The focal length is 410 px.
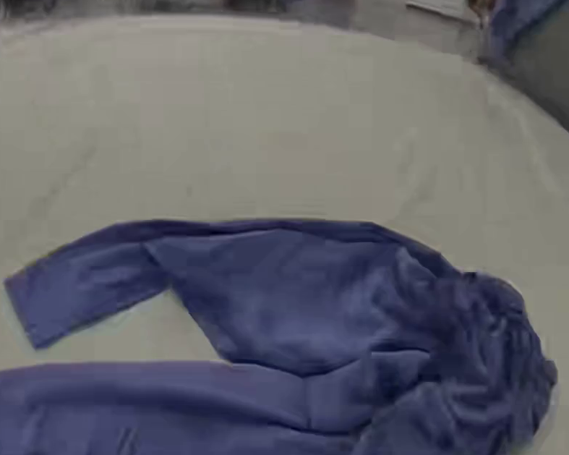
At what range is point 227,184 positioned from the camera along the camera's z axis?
45.9cm

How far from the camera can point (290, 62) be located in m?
0.861

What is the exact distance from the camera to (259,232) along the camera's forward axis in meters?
0.372

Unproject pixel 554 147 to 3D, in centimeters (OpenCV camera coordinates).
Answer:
(60.2, -20.9, 80.4)

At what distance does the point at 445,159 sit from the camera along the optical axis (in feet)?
1.993

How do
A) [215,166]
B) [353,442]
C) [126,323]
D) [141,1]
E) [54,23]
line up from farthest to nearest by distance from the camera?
1. [141,1]
2. [54,23]
3. [215,166]
4. [126,323]
5. [353,442]

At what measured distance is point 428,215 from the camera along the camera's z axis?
0.476 meters

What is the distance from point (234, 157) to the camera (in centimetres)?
50.8

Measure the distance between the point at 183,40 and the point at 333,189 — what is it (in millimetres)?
674

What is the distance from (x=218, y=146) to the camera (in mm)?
526

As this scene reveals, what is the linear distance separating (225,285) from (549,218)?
0.500 metres

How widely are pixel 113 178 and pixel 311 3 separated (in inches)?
216.13

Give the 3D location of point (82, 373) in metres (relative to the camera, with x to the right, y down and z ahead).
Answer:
(-0.141, 0.095, 0.251)

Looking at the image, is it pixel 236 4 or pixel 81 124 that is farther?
pixel 236 4

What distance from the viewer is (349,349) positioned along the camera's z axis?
288 mm

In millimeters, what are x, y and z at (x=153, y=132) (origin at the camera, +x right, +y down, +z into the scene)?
(-175, -132, 538)

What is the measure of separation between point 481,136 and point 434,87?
0.829ft

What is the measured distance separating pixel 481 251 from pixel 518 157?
1.192 ft

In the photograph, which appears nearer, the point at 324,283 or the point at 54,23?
the point at 324,283

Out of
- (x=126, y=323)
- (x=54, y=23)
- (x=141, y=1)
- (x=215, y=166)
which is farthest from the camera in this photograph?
(x=141, y=1)

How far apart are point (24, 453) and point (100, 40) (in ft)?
3.142

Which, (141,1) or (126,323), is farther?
(141,1)

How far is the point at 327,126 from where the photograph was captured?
62.0cm
